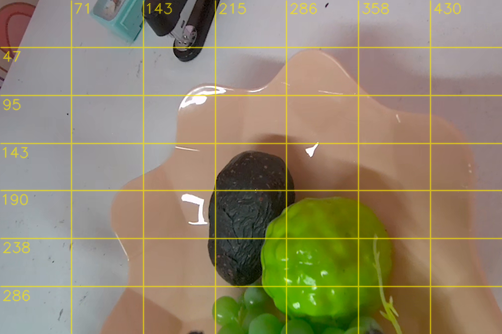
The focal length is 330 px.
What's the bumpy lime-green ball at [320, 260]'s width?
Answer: 2.8 in
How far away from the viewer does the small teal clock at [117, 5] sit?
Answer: 15.5 in
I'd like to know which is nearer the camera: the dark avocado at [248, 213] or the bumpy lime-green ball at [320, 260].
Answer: the bumpy lime-green ball
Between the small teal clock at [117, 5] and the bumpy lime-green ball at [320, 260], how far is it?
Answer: 15.1 in
